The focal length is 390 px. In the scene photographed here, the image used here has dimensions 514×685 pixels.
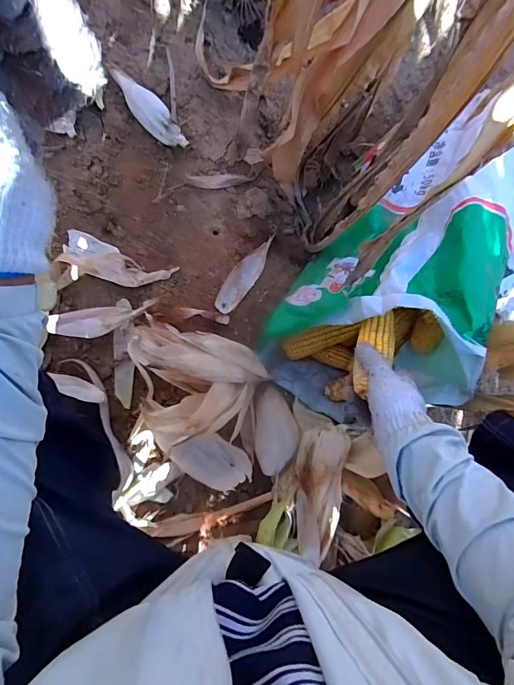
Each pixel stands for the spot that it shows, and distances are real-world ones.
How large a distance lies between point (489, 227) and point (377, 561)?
496mm

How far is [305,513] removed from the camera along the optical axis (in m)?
0.708

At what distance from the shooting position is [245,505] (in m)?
0.711

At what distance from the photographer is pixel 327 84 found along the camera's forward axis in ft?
1.880

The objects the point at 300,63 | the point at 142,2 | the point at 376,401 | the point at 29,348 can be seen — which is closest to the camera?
the point at 29,348

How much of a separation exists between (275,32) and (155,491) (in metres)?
0.758

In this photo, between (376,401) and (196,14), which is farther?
(196,14)

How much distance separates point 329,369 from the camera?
29.81 inches

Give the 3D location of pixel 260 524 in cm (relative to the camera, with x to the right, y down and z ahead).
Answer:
(0.6, 32.5, 69.3)

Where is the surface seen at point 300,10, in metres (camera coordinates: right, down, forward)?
(0.053, -0.407, 0.478)

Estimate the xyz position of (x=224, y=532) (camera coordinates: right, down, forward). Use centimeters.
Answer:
(-5.7, 33.9, 69.4)

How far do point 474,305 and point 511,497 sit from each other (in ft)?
0.841

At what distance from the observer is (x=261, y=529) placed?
0.686 m

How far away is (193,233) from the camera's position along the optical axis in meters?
0.766

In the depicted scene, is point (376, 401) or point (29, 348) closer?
point (29, 348)

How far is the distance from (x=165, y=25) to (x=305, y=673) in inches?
41.89

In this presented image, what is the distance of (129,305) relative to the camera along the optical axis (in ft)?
2.326

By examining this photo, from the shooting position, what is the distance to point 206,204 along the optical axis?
0.767m

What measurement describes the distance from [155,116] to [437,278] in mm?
598

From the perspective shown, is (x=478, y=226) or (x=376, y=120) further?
(x=376, y=120)

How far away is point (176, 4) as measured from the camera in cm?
81.8

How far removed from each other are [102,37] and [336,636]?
1.067m

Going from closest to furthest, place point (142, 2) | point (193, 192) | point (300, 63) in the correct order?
point (300, 63) → point (193, 192) → point (142, 2)
